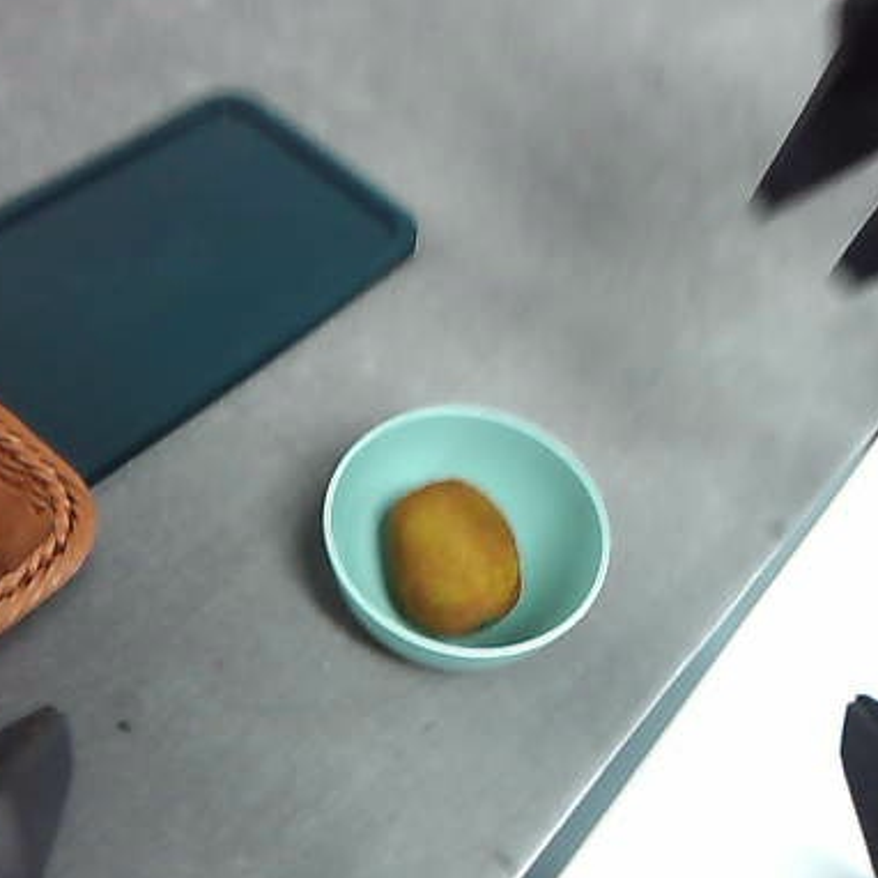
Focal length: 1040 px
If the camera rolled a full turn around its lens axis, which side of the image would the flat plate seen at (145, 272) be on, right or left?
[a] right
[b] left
b

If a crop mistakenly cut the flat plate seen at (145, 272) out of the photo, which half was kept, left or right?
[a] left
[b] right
b

